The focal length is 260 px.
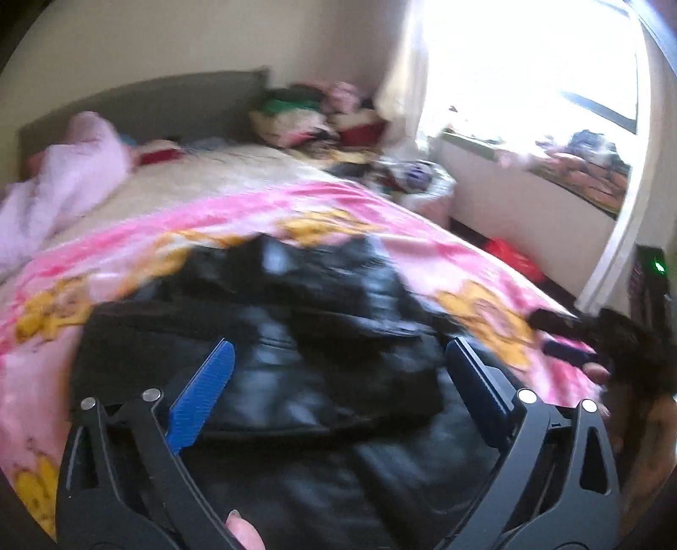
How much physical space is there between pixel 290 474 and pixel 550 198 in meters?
1.721

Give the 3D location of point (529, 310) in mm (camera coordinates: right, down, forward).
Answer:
(322, 68, 350)

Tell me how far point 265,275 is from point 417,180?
1.386 m

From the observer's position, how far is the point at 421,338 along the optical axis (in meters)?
0.262

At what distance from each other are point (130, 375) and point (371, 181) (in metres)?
1.624

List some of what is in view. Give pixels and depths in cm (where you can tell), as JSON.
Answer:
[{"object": "headboard", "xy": [169, 101], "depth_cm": 124.7}, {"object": "glossy black jacket", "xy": [295, 338], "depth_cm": 26.0}, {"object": "bright window", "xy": [528, 63]}]

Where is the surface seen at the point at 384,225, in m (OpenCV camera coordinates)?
(0.103, -0.098, 0.568)

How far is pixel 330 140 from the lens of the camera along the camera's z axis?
1545 millimetres

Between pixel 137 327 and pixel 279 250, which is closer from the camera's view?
pixel 137 327

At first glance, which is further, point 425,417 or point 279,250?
point 279,250

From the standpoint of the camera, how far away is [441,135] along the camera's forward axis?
164.1cm

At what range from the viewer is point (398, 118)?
5.298ft

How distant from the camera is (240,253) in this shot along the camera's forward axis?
38.5 centimetres

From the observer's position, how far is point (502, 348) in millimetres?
291

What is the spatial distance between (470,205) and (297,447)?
1.817 m

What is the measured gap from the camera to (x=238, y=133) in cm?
164.4

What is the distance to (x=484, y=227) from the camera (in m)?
1.560

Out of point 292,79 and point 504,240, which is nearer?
point 504,240
